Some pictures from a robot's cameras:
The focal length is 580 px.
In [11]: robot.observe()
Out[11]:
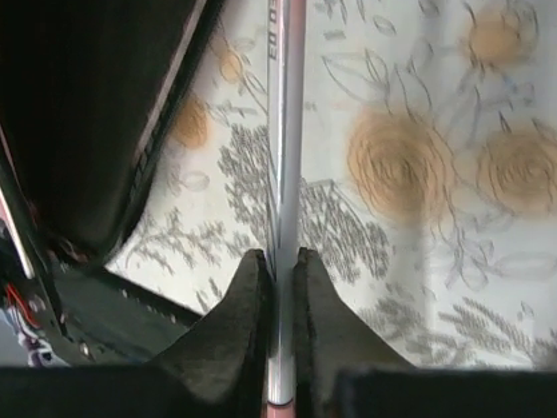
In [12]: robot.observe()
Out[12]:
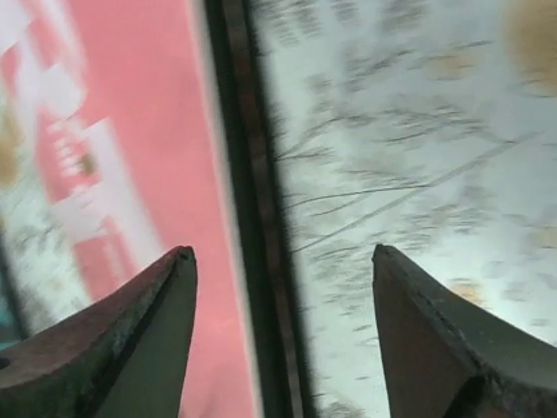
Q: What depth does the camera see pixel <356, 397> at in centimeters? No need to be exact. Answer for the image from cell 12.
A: ~30 cm
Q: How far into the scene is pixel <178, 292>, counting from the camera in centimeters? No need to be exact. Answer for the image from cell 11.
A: ~33 cm
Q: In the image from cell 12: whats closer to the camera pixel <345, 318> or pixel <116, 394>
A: Pixel <116, 394>
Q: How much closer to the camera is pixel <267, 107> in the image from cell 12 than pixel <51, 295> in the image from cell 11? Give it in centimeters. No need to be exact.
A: 18 cm
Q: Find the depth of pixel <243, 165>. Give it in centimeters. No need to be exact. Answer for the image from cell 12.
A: ~26 cm
